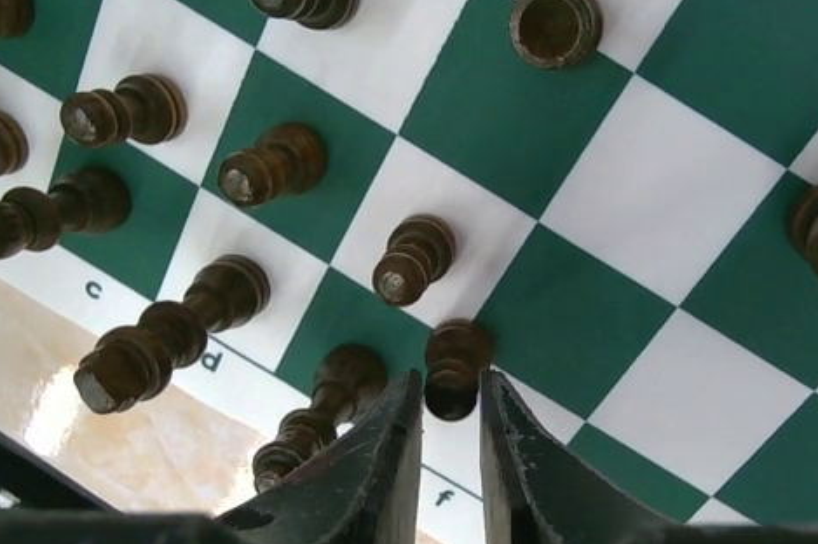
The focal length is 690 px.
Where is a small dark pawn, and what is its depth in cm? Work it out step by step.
Position in the image: (145, 108)
Opposite edges: (59, 111), (185, 107)
Apparent size = sqrt((185 - 59)^2 + (111 - 107)^2) = 126 px
Actual size ≈ 2.7 cm
Distance from the camera = focal length * actual size / apparent size = 690 * 2.7 / 126 = 14.8 cm
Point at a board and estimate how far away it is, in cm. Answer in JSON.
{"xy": [811, 27], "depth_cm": 12.9}
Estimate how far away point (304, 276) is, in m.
0.170
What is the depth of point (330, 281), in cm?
16.9
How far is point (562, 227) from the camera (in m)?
0.153
